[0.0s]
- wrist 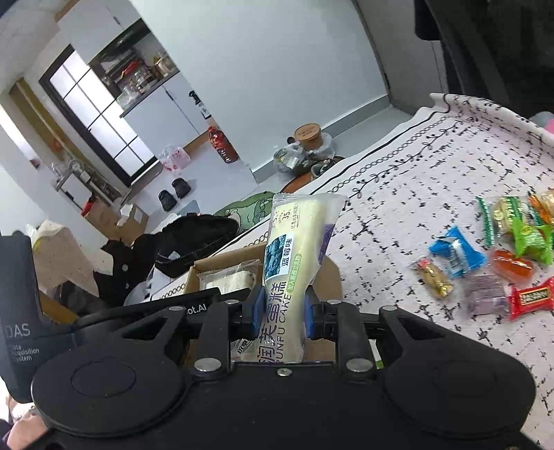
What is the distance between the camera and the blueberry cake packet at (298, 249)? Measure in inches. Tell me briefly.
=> Close to 5.2 in.
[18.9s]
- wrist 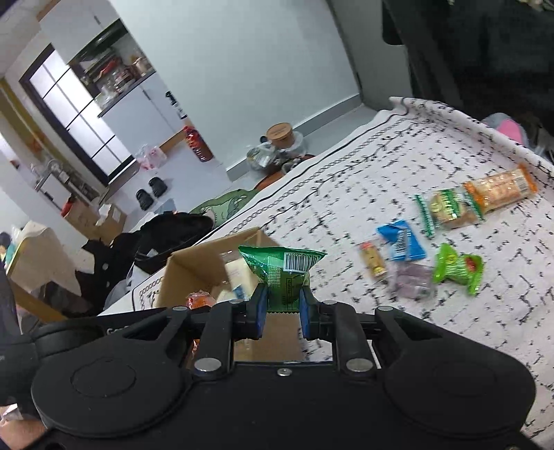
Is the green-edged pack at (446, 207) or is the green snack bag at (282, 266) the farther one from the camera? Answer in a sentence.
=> The green-edged pack sits farther back.
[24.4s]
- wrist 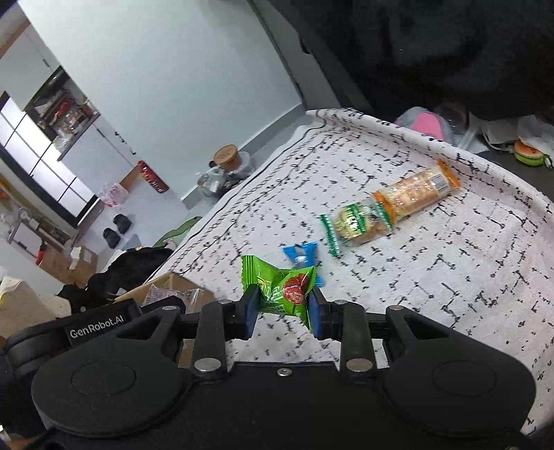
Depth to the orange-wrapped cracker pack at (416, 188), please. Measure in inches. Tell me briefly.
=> Looks like 10.8 in.
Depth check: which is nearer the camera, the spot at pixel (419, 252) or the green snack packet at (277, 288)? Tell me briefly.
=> Going with the green snack packet at (277, 288).
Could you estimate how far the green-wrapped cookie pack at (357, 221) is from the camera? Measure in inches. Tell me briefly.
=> Roughly 11.8 in from the viewpoint.
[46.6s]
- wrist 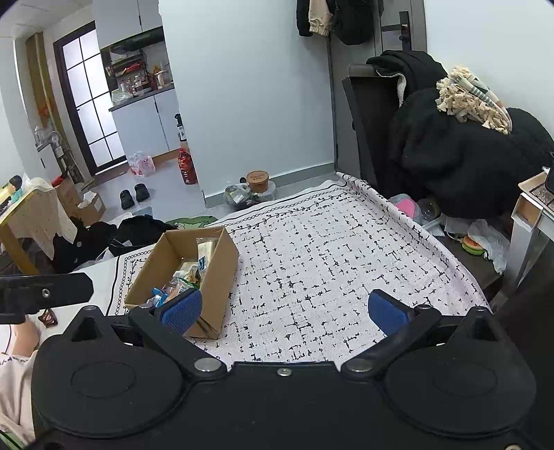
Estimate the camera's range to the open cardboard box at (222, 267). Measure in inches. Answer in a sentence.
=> That's 17.8 in.
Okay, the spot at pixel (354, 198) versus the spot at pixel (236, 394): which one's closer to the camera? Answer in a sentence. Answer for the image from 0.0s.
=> It's the spot at pixel (236, 394).
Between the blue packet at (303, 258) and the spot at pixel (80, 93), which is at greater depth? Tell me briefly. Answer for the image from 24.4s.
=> The spot at pixel (80, 93), I'd say.
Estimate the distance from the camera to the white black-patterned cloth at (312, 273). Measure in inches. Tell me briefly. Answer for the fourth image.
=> Estimated at 19.4 in.
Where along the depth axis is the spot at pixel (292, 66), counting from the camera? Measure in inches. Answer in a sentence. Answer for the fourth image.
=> The camera is 50.9 in from the spot at pixel (292, 66).
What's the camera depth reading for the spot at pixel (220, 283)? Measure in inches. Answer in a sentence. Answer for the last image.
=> That's 17.2 in.
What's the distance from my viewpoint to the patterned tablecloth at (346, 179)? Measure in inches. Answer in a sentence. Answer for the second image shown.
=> I'd say 15.3 in.
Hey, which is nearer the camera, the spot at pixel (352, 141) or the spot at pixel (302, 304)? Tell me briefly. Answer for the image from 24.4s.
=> The spot at pixel (302, 304), I think.
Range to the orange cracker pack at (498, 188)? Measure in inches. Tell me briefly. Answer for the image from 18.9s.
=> Depth: 9.4 in.
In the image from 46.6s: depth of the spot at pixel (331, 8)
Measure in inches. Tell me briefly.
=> Looks like 34.9 in.
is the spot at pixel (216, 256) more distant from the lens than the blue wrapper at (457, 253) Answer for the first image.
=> yes
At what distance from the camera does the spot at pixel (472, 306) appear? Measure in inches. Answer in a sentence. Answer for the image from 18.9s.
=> I'd say 8.5 in.
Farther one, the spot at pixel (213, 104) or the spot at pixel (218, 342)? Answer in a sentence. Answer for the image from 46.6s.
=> The spot at pixel (213, 104) is deeper.
